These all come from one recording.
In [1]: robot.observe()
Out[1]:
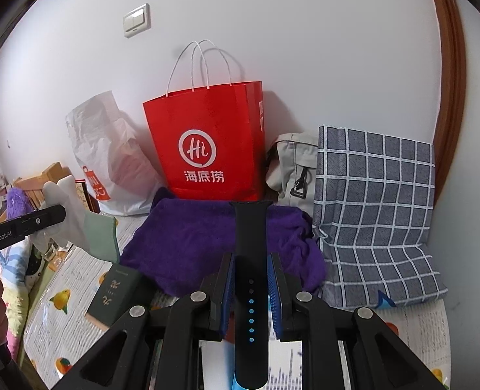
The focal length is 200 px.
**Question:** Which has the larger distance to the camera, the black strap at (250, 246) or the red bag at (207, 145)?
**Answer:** the red bag

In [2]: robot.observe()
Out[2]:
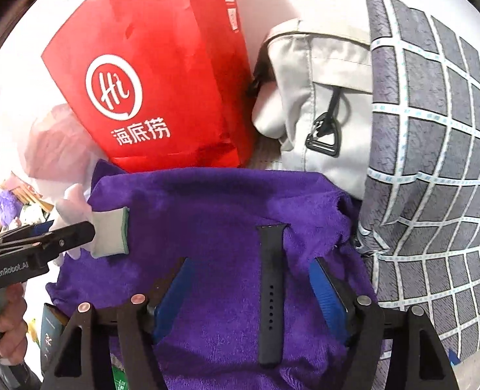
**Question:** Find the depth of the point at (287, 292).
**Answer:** 15.4 centimetres

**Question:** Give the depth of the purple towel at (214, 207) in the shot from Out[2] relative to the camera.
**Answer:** 22.5 centimetres

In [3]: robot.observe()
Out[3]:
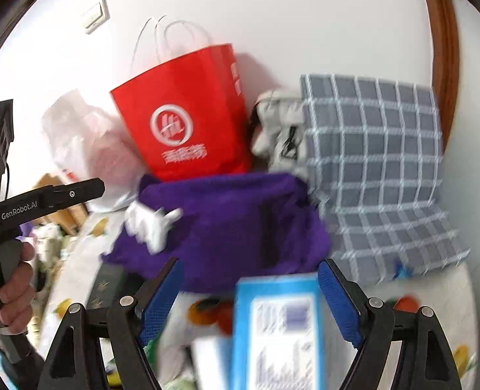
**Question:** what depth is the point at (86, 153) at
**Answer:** 32.2 centimetres

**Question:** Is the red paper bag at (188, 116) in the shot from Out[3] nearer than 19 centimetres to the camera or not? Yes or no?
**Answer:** no

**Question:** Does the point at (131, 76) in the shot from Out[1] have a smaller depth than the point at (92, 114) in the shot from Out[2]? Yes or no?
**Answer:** no

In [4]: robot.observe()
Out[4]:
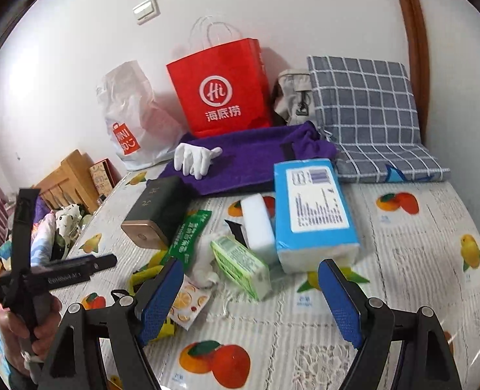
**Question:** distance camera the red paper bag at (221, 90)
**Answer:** 45.5 centimetres

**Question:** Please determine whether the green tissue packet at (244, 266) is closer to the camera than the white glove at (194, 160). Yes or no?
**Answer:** yes

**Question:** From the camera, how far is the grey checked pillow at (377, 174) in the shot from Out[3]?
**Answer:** 25.8 centimetres

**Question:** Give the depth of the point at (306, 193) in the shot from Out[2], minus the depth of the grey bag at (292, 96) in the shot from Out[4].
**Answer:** -27.0 centimetres

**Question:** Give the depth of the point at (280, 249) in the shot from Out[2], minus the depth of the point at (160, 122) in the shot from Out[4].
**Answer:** -32.5 centimetres

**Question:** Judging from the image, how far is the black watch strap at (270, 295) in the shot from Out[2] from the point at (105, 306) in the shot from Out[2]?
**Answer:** 19.5 centimetres

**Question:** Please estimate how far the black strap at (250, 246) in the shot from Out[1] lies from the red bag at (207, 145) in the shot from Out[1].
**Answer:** 29.8 centimetres

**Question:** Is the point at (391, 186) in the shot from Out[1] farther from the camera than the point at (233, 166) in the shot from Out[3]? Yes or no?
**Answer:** no

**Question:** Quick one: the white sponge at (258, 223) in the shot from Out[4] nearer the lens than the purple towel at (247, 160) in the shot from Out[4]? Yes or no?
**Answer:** yes

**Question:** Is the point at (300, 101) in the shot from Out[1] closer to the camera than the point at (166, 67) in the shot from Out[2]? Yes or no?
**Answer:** no

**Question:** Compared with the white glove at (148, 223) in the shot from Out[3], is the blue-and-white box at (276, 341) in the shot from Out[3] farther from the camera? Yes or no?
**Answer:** no

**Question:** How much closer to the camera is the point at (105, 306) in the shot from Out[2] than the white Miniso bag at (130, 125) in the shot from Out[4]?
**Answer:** 28.8 centimetres

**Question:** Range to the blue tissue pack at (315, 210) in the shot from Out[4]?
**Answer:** 21.6 centimetres

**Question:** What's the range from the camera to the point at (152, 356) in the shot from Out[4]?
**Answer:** 17.0 centimetres

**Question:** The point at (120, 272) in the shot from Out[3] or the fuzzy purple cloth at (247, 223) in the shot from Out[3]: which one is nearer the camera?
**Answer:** the point at (120, 272) in the shot from Out[3]

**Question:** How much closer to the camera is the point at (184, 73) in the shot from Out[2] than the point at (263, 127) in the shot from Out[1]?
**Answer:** 28.7 centimetres

